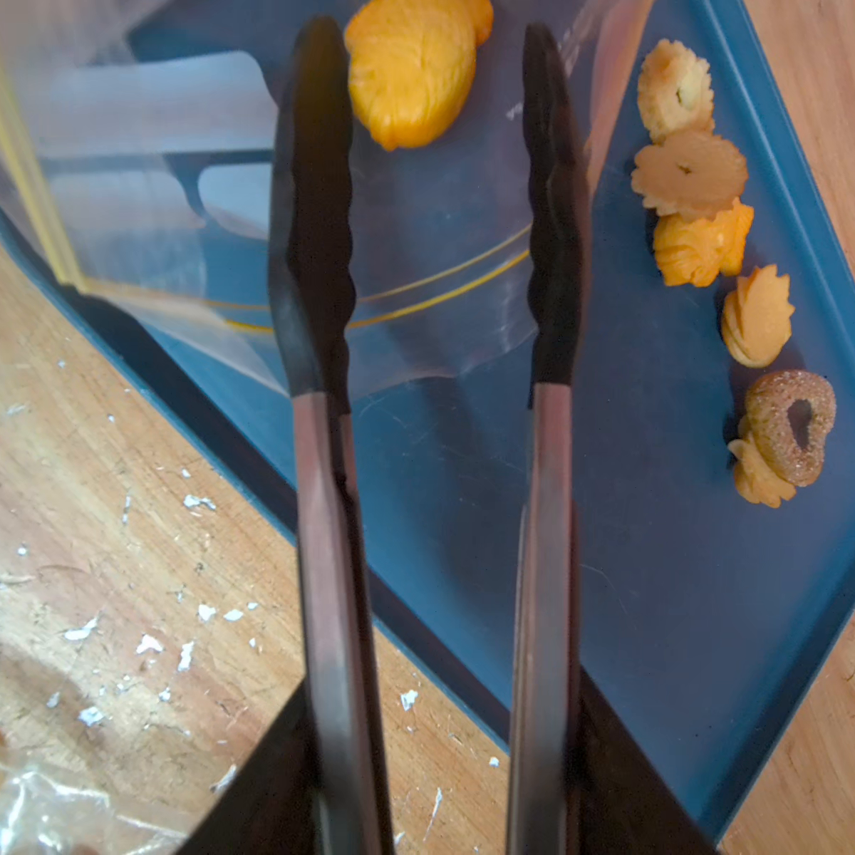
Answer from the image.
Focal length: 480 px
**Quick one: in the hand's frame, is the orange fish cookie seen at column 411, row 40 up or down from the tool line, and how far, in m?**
Move 0.117 meters up.

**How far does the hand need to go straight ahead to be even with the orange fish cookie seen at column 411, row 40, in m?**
0.106 meters forward.

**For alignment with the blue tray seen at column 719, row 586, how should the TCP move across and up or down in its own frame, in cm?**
Go 13.5 centimeters right and 8.9 centimeters down.

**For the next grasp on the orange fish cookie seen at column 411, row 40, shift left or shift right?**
I'd say left.

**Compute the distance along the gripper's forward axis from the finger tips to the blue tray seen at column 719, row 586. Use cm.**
About 11.7 centimeters along the axis.

